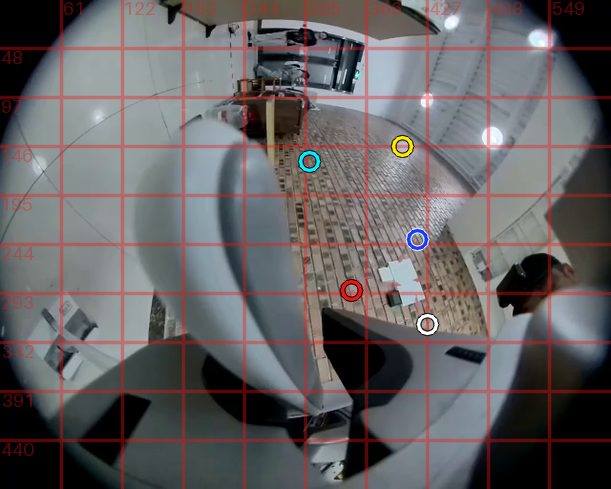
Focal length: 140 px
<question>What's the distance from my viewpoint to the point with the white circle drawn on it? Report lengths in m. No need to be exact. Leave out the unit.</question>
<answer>0.7</answer>
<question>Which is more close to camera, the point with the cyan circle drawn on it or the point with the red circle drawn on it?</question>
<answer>point with the red circle drawn on it</answer>
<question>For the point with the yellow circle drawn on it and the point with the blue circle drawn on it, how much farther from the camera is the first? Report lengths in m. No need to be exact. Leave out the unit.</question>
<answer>1.4</answer>
